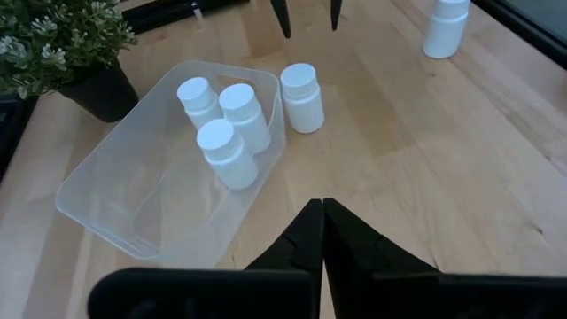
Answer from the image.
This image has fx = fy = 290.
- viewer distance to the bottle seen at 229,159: 26 cm
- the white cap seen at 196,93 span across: 3 cm
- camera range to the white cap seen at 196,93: 30 cm
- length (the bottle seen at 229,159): 7 cm
